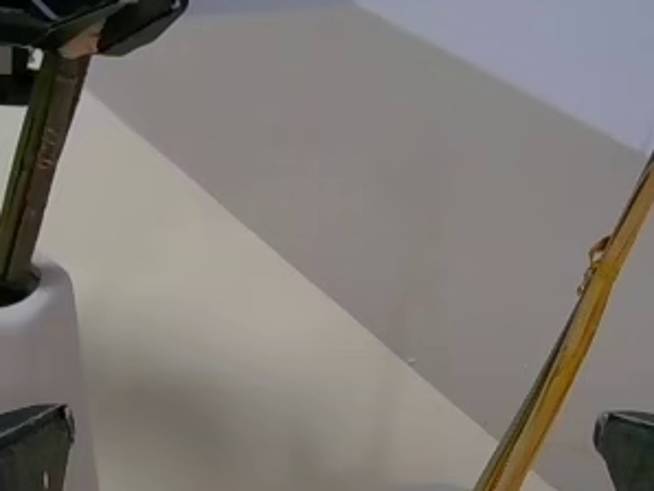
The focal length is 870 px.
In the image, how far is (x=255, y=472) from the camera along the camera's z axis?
36.9 cm

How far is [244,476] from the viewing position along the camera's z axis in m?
0.36

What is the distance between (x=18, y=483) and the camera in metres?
0.08

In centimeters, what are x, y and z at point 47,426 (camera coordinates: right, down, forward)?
(-3.1, 2.0, 9.3)

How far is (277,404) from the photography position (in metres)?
0.41

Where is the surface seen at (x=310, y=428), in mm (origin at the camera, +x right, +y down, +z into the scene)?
(-8, 86, 402)

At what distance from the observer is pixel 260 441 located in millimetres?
387

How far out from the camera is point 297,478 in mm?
370

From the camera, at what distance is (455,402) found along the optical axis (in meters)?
0.44

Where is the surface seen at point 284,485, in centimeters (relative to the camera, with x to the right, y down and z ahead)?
(-1.8, 10.4, 36.6)

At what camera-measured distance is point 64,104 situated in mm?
186

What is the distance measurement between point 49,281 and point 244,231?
0.35 m

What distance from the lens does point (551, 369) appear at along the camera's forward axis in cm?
21.1

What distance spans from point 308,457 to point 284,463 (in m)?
0.01
